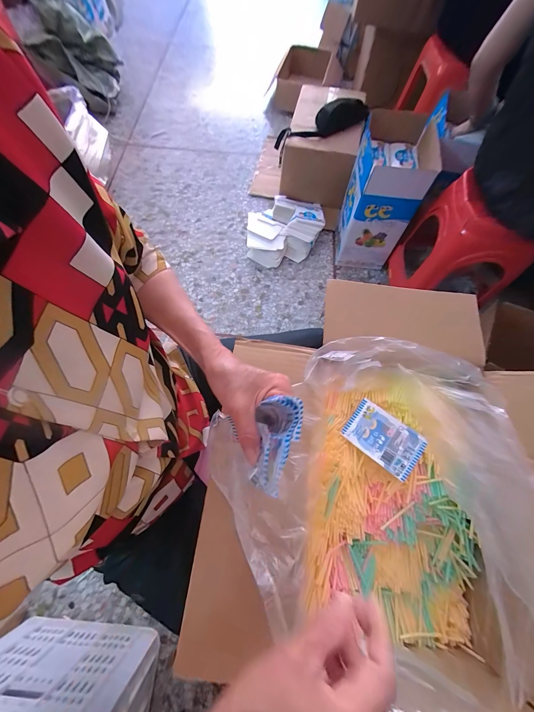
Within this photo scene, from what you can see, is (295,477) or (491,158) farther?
(491,158)

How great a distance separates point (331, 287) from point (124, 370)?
0.348 m

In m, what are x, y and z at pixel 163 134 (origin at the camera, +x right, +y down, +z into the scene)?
(-0.635, -1.356, 1.622)

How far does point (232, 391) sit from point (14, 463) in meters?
0.163

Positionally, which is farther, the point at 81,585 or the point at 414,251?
the point at 414,251

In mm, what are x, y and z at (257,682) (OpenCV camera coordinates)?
(-6, 212, 172)

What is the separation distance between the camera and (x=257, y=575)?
0.895ft

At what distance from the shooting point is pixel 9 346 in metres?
0.175

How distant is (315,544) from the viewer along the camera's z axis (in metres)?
0.377

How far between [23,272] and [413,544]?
538 millimetres

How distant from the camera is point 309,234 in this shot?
121.7 centimetres

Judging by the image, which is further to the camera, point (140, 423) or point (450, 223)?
point (450, 223)

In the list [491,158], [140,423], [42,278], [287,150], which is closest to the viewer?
[42,278]

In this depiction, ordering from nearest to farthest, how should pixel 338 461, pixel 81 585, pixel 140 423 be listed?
pixel 140 423 < pixel 338 461 < pixel 81 585

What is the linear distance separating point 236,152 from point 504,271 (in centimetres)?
149.9

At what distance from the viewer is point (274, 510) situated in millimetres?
316

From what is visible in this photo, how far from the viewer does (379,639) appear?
181 millimetres

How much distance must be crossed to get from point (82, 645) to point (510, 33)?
2.128m

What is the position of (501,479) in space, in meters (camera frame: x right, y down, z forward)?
(0.243, 0.128, 0.275)

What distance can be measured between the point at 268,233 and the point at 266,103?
1.114 m

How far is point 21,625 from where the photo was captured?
0.796 m

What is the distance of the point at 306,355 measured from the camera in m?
0.400

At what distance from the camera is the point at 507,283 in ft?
3.127
